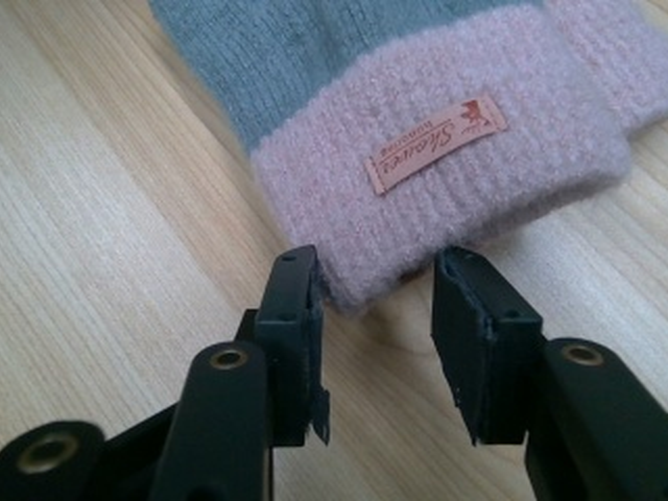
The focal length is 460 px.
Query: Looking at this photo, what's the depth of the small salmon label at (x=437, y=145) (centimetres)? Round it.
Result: 10 cm
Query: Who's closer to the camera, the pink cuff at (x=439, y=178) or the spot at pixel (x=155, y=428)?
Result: The spot at pixel (x=155, y=428)
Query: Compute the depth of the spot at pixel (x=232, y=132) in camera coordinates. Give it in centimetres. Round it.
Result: 14 cm
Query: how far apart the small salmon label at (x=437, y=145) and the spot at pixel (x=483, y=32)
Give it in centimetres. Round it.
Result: 3 cm
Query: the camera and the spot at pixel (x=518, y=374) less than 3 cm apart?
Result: No
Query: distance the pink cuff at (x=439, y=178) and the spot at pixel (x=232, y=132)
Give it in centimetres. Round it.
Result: 7 cm
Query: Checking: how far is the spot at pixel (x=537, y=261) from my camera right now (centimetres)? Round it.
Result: 13 cm
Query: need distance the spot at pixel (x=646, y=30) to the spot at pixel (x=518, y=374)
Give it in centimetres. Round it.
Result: 11 cm
